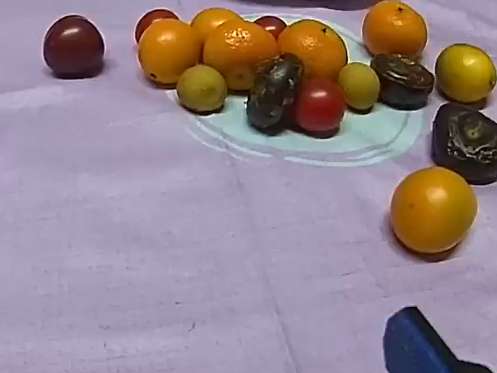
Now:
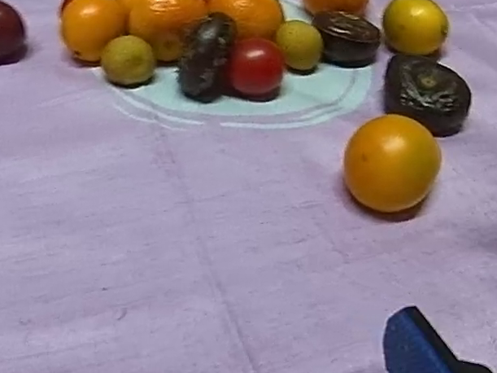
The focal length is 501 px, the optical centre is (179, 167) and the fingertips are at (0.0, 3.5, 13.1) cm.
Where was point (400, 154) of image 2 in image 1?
[442, 204]
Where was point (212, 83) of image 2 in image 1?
[279, 119]
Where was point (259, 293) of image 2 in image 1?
[310, 318]
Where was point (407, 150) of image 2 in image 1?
[448, 200]
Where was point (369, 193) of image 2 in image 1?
[411, 236]
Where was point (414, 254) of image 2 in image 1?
[444, 293]
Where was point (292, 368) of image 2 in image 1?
out of view
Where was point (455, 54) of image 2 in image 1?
out of view
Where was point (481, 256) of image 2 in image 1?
out of view
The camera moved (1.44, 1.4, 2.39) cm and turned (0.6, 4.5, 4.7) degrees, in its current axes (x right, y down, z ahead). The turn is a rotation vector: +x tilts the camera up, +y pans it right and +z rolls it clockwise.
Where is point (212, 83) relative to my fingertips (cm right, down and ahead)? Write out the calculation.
Same point in image 1: (279, 119)
Lens distortion: small
Without the rotation = (279, 119) rotated by (-0.6, -4.5, -4.7) degrees = (235, 119)
Parallax in y = 119 - 83 = 36 px
Pixels from centre = 119 - 167 = -48 px
Depth = (focal length * move down - pixels from centre * move ahead) / parallax = (501 * 1.4 - (-48) * 2.39) / 36 = (701.4 - (-114.72)) / 36 = 816.12 / 36 = 22.7 cm
Right of the camera = (x - centre x) * depth / focal length = (212 - 179) * 22.7 / 501 = 1.5 cm
Down from the camera = (y - centre y) * depth / focal length = (83 - 167) * 22.7 / 501 = -3.8 cm
Offset = (right, down, depth) - fingertips = (1.5, -3.8, 22.7) - (0.0, 3.5, 13.1) = (1.5, -7.3, 9.6) cm
Between the fingers? no
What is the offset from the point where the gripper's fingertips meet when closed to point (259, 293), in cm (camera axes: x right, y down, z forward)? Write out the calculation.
Same point in image 1: (310, 318)
Lens distortion: too large to triangulate
Estimated depth: about 16.3 cm
Right of the camera = (x - centre x) * depth / focal length = (259 - 179) * 16.3 / 501 = 2.6 cm
Down from the camera = (y - centre y) * depth / focal length = (293 - 167) * 16.3 / 501 = 4.1 cm
Offset = (right, down, depth) - fingertips = (2.6, 4.1, 16.3) - (0.0, 3.5, 13.1) = (2.6, 0.6, 3.2) cm
Between the fingers? no
